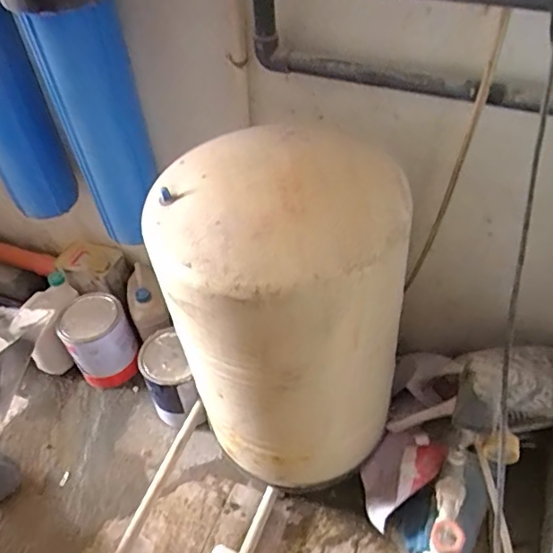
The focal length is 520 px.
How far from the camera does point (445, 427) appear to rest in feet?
3.428

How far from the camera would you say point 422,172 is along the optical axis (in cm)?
95.0

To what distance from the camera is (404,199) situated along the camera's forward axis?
0.725 m

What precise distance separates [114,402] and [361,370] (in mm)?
934

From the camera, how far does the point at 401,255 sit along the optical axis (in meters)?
0.691

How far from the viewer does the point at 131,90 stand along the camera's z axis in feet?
3.196

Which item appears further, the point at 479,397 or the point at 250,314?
the point at 479,397

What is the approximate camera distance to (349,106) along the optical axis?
2.961 ft

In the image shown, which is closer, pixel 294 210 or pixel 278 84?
pixel 294 210

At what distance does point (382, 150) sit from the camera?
95.6cm

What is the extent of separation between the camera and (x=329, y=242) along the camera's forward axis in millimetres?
636

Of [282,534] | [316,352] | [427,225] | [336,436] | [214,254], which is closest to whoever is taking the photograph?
[214,254]

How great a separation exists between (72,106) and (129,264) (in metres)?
0.677

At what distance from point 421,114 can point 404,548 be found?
892mm

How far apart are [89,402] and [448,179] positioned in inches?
45.33

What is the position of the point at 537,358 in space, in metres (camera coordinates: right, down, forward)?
(0.505, 0.158, 1.011)

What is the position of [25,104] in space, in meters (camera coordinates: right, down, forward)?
(-0.513, -0.352, 1.067)

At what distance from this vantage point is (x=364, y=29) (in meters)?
0.706

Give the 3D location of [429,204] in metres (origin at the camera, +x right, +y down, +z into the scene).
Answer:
(0.298, -0.140, 1.019)

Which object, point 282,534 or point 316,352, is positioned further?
point 282,534

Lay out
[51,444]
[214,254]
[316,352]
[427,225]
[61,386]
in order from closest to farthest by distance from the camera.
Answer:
[214,254] < [316,352] < [427,225] < [51,444] < [61,386]

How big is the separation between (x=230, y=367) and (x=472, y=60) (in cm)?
57.5

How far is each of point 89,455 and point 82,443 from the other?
45mm
